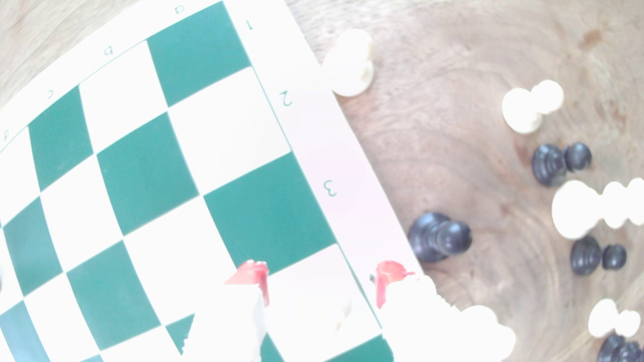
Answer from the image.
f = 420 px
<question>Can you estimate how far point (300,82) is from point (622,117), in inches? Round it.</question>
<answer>7 in</answer>
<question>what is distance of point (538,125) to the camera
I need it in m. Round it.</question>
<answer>0.15 m</answer>
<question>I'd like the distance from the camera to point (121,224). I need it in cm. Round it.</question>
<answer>14 cm</answer>
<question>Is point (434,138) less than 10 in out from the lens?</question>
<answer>yep</answer>
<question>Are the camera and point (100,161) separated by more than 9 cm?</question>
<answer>yep</answer>
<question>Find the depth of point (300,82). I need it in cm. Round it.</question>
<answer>15 cm</answer>
